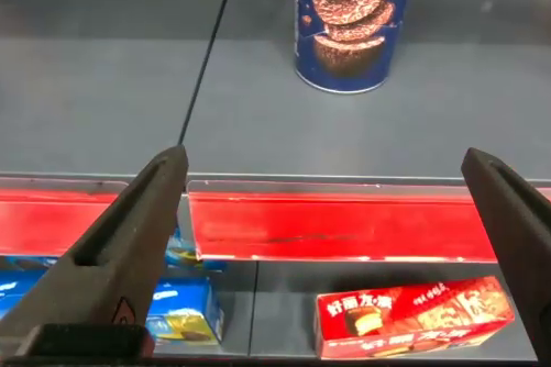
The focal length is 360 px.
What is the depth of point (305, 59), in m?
0.23
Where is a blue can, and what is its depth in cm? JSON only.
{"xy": [351, 3], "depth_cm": 19.0}
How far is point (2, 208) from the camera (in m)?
0.20
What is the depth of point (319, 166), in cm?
19.4
